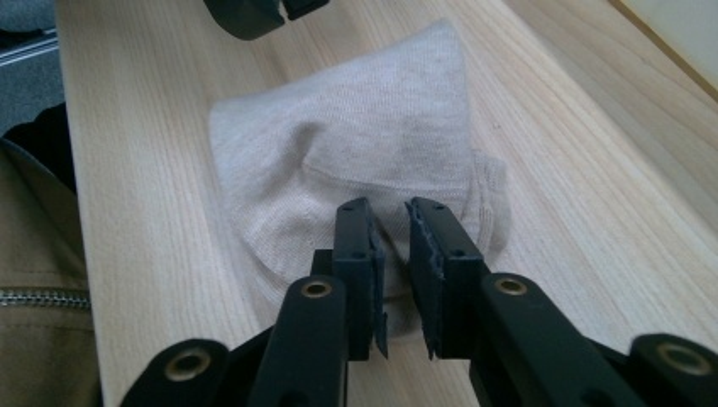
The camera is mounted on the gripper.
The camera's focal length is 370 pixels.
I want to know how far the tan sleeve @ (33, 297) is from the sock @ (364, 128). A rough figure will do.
15 centimetres.
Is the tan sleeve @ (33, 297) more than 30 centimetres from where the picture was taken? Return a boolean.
False
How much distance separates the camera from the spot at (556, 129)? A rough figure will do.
14 centimetres.
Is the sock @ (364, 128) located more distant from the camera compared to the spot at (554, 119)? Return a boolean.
False
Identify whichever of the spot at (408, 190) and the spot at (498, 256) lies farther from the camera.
The spot at (498, 256).
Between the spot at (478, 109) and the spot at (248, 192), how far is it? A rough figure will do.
10 centimetres.
